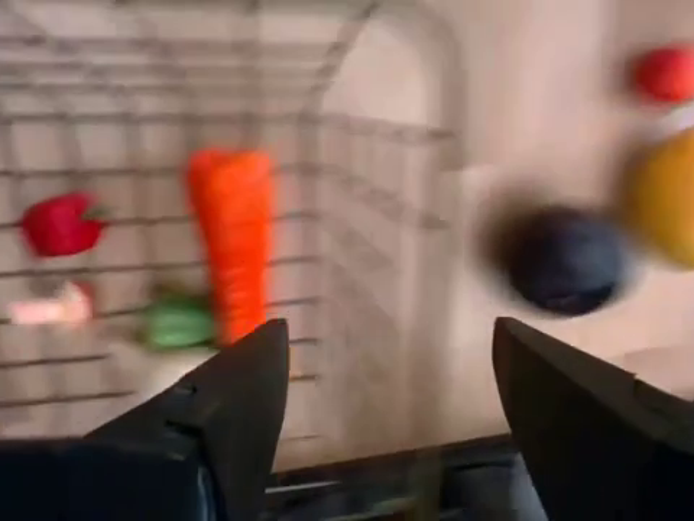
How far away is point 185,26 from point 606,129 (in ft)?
0.78

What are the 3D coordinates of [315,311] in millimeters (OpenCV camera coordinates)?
(-18, 30, 280)

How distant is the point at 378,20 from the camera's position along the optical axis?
0.770 ft

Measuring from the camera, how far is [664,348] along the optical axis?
344mm

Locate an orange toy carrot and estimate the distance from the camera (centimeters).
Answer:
(234, 239), 22.1 centimeters

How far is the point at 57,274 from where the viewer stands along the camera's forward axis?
246mm

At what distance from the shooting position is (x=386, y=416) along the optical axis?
1.027ft

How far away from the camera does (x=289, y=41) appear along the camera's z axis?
23.0 cm

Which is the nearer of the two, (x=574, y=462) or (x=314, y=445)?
(x=574, y=462)

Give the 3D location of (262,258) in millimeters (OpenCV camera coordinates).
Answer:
(-41, -1, 232)

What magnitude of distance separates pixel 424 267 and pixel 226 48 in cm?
15.9

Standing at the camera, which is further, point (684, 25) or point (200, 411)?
point (684, 25)

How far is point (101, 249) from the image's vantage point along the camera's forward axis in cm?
24.6

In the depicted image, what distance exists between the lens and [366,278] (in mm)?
279

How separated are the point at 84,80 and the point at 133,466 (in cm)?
23.0

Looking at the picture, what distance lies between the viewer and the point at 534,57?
0.837 ft

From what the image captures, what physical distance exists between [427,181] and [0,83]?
0.703ft
